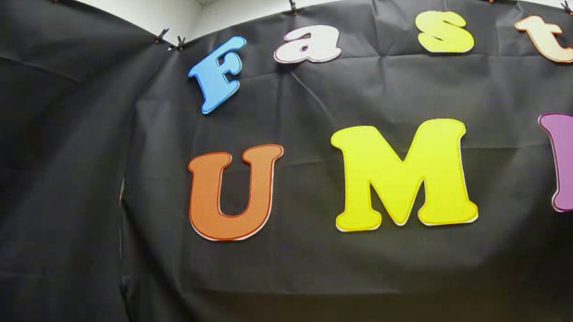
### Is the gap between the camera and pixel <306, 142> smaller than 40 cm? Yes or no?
No

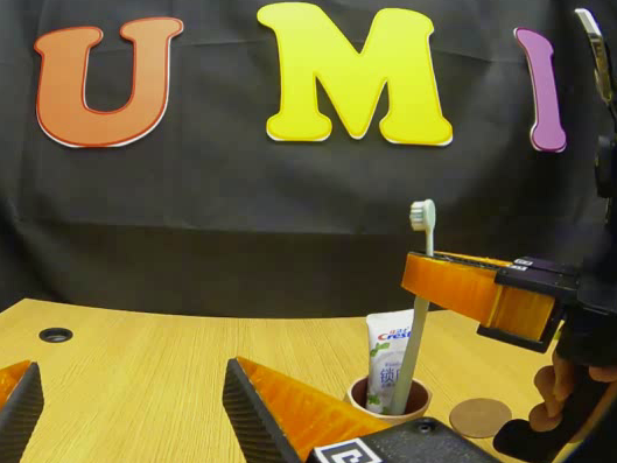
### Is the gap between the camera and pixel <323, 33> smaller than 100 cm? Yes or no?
Yes

